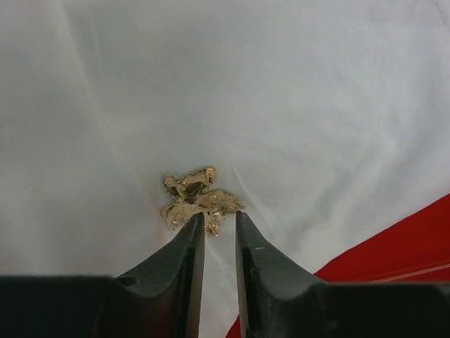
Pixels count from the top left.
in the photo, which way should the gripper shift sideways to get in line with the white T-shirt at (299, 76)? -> right
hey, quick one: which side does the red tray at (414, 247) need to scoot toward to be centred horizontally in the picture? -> left
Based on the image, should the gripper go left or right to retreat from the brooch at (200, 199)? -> right
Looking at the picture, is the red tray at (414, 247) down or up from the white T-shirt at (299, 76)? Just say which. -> down
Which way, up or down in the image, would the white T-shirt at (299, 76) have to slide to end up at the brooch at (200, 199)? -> down
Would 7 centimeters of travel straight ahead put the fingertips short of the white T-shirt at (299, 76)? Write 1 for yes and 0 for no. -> 0
